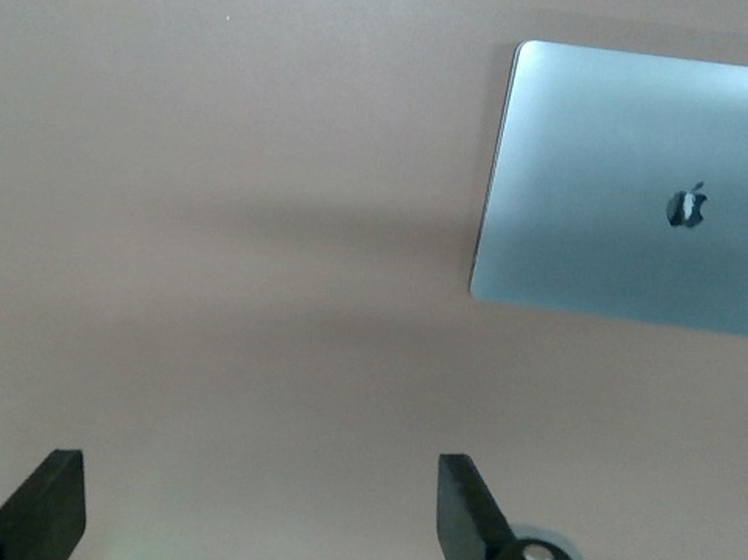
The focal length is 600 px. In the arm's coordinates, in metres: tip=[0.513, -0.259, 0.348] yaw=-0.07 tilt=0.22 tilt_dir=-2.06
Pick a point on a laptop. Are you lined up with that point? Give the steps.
Laptop: at (640, 200)
Going straight down, the gripper lands at: (325, 193)
Gap right in the picture ≈ 0.251 m
Gap up in the picture ≈ -0.005 m
Picture right, in the arm's axes = (cos(yaw), sin(yaw)) = (cos(-0.07), sin(-0.07)) = (0.998, -0.070)
Picture up, in the arm's axes = (-sin(yaw), cos(yaw)) = (0.070, 0.998)
Move = gap right × picture right + gap up × picture up = 0.251 × (0.998, -0.070) + (-0.005) × (0.070, 0.998) = (0.250, -0.023) m
New position = tip + move = (0.513, -0.259) + (0.250, -0.023) = (0.763, -0.282) m
Distance to move = √(0.250² + (-0.023)²) = 0.251 m
Lined up (within 0.02 m)? 0.251 ≥ 0.02, so no
